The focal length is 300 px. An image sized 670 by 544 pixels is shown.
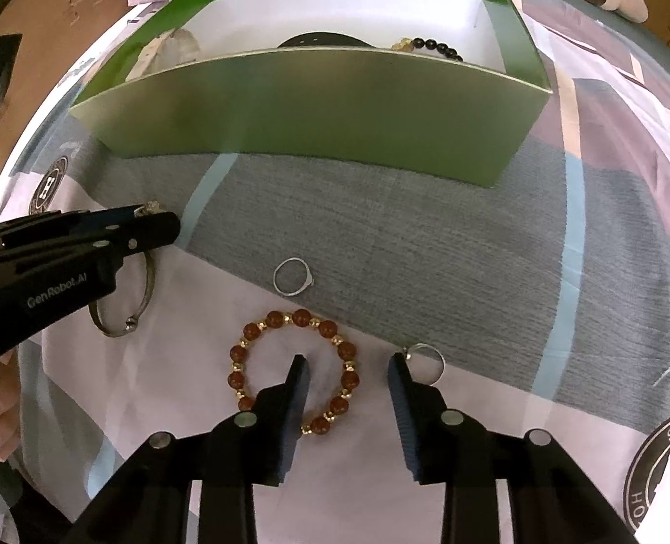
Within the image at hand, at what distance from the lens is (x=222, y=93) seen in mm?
113

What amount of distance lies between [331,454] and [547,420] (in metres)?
0.105

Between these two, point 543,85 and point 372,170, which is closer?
point 543,85

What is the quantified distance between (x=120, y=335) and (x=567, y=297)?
249 mm

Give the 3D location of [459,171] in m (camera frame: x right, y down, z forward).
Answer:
(0.062, -0.051, 0.135)

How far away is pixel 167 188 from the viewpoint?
6.56 inches

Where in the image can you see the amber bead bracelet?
(294, 371)

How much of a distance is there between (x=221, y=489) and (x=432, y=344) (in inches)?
3.99

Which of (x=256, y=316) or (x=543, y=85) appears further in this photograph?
(x=256, y=316)

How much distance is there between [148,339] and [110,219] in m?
0.072

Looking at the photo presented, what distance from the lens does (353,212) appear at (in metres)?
0.144

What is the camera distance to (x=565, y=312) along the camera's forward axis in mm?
116

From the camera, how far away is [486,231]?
0.133m

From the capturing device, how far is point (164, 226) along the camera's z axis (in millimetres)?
139

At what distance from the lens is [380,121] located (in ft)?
0.386

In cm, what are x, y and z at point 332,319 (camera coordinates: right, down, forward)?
(-0.1, 2.1, 13.1)

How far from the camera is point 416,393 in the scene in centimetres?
9.0

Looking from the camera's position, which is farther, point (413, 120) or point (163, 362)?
point (163, 362)
